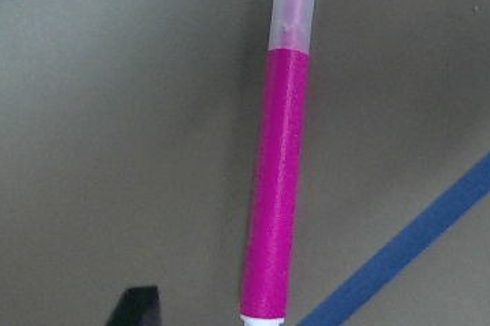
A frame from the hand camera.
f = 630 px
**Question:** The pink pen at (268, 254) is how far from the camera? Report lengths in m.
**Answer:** 0.215 m

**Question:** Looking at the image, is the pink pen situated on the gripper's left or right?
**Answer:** left

